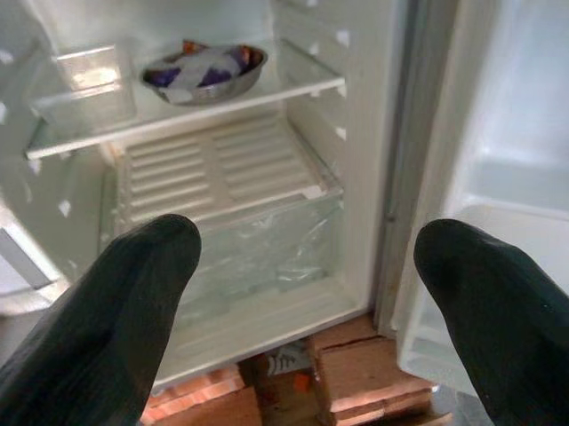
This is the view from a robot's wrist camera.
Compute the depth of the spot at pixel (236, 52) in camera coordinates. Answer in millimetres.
About 487 millimetres from the camera.

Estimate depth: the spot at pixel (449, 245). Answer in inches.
About 3.5 inches from the camera.

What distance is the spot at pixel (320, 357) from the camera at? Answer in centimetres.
Roughly 68.6 centimetres from the viewpoint.

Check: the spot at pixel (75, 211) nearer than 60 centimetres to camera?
yes

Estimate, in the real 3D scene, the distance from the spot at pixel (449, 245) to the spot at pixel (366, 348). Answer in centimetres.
65.7 centimetres or so.

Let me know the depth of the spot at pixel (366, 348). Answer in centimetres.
Looks like 68.7 centimetres.

